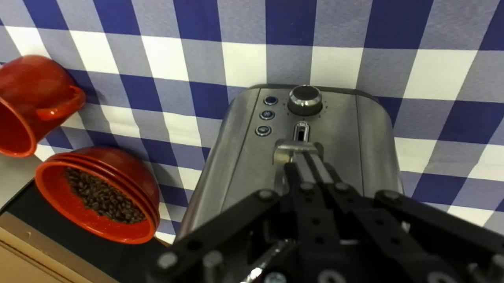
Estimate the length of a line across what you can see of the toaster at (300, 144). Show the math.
Physical span ~ 14.6 cm
Edge pixels: (205, 164), (392, 126)
Apparent span = sqrt((392 - 205)**2 + (164 - 126)**2) = 191 px
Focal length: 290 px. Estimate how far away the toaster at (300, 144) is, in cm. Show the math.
Distance from the camera = focal length * physical span / apparent span = 290 * 14.6 / 191 = 22.2 cm
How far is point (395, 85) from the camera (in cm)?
24.4
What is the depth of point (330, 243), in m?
0.088
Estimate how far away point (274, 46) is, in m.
0.249
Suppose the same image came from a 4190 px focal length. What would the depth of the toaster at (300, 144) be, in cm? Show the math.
Distance from the camera = focal length * physical span / apparent span = 4190 * 14.6 / 191 = 320.3 cm
